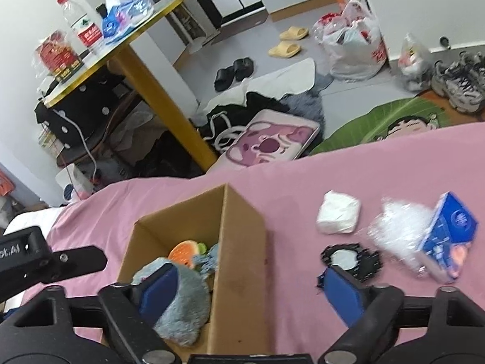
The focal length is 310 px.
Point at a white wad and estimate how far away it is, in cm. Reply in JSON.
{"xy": [339, 212], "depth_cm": 32.7}
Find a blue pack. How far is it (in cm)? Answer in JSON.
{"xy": [449, 241], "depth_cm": 23.4}
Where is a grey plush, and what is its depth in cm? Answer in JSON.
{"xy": [183, 315], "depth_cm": 30.8}
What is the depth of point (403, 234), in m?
0.27
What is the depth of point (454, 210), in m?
0.25
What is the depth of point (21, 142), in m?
1.22
